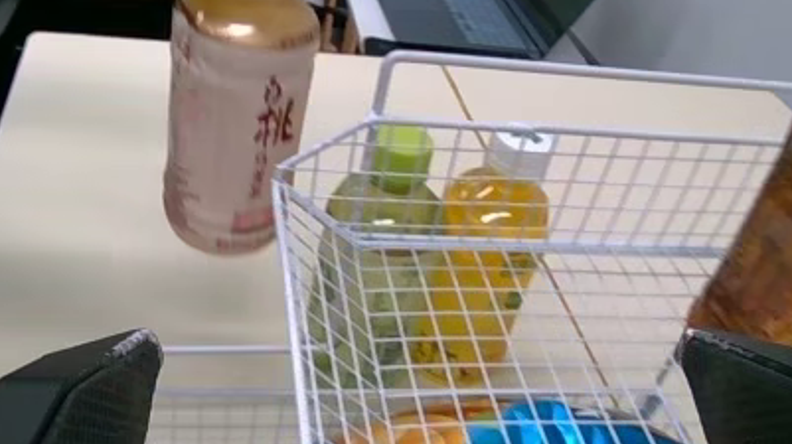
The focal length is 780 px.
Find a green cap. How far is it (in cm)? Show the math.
Location: (399, 154)
Endpoints: (397, 191), (403, 126)
Size in the image = sqrt((403 - 397)**2 + (191 - 126)**2) = 65 px
Physical size ~ 2.9 cm
Depth = focal length * physical size / size in the image = 780 * 2.9 / 65 = 34.8 cm
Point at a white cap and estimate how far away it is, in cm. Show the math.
Location: (518, 154)
Endpoints: (486, 156), (550, 156)
Size in the image = 550 - 486 = 64 px
Physical size ~ 3.0 cm
Depth = focal length * physical size / size in the image = 780 * 3.0 / 64 = 36.6 cm
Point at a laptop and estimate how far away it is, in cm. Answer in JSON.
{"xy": [510, 10], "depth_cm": 113.0}
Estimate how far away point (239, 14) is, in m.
0.30
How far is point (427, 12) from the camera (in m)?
1.08
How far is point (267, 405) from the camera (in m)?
0.40
